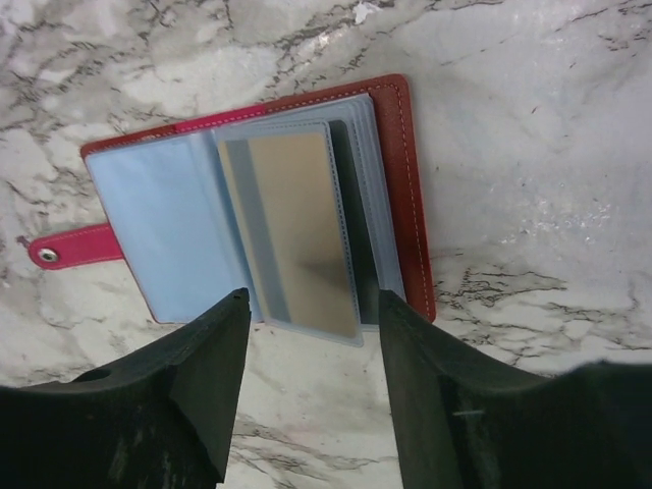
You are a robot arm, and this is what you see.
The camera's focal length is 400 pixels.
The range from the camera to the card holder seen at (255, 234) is 6.9 in.
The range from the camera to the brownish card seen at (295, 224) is 6.3 in.
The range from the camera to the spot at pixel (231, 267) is 7.5 in.
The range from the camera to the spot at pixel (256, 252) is 7.1 in.
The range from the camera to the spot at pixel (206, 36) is 6.3 in.
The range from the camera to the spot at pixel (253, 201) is 6.6 in.
